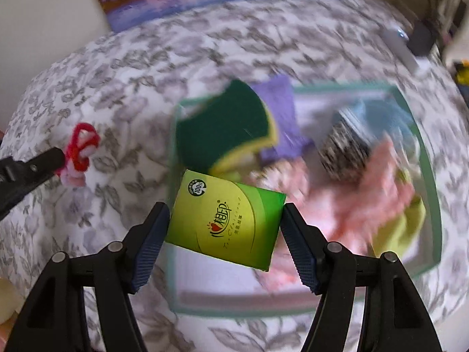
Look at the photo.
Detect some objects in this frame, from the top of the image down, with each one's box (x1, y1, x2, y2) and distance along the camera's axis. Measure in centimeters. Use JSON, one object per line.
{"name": "purple cloth", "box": [251, 75, 314, 165], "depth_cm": 21.2}
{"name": "green yellow sponge", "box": [176, 80, 278, 176], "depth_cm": 18.7}
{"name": "white tray", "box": [166, 83, 442, 318], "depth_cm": 18.1}
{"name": "light blue cloth", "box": [333, 99, 416, 151], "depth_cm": 17.0}
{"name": "pink fluffy cloth", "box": [244, 136, 415, 292], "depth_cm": 15.5}

